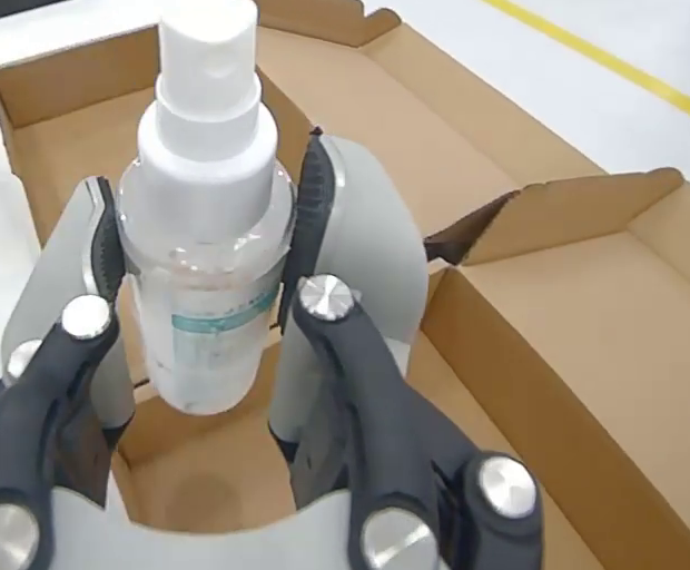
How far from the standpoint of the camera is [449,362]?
365mm

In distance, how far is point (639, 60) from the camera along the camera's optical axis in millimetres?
1749

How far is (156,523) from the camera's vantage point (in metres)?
0.290

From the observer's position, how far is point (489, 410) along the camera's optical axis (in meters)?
0.351

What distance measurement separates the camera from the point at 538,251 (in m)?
0.374

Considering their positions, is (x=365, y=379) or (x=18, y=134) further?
(x=18, y=134)

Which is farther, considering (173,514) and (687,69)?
(687,69)

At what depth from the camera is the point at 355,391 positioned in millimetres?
81

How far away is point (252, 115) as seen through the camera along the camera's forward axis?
0.087m

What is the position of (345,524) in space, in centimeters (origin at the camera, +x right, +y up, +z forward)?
(0.0, -2.8, 6.8)

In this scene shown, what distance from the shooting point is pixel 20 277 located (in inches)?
13.78

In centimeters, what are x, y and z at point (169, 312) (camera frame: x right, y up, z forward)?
(-3.8, -0.6, 11.3)

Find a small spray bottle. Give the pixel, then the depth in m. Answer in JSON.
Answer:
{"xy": [206, 283], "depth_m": 0.104}

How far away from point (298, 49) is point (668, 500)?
424 millimetres

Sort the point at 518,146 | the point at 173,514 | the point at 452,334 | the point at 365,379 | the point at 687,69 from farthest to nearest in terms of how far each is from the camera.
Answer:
the point at 687,69, the point at 518,146, the point at 452,334, the point at 173,514, the point at 365,379

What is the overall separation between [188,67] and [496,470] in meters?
0.072

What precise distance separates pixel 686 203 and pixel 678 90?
4.963ft

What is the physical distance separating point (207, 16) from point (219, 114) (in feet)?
0.052
